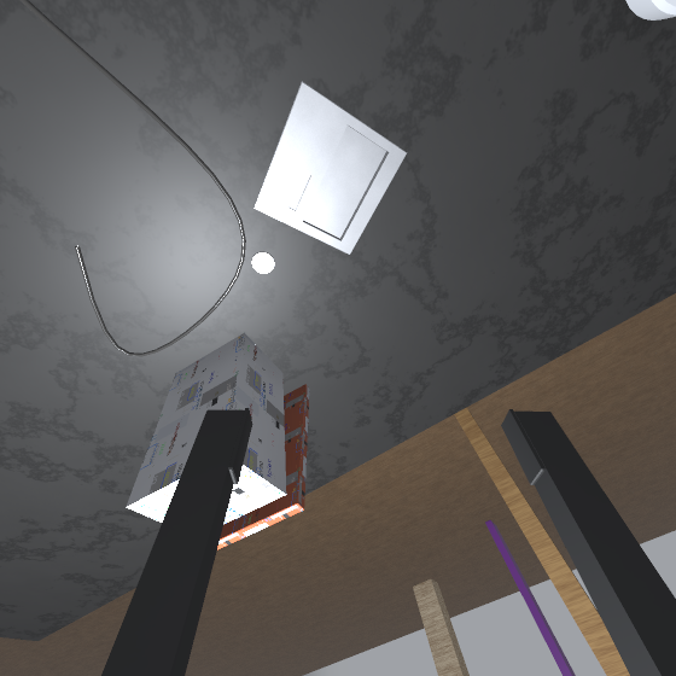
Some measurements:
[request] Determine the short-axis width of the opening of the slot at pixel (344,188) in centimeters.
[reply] 3.8 centimetres
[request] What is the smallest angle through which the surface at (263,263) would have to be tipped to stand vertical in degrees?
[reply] 90 deg
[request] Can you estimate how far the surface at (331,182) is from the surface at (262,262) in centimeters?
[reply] 9.0 centimetres
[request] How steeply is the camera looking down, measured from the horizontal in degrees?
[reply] 54 deg
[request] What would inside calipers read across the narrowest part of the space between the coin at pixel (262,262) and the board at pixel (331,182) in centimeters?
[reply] 3.2 centimetres
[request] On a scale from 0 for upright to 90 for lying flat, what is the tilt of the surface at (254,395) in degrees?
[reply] 0 deg
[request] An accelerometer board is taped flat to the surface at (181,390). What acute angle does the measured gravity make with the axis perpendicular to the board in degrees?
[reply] 90 deg
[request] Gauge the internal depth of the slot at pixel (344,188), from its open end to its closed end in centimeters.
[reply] 0.7 centimetres
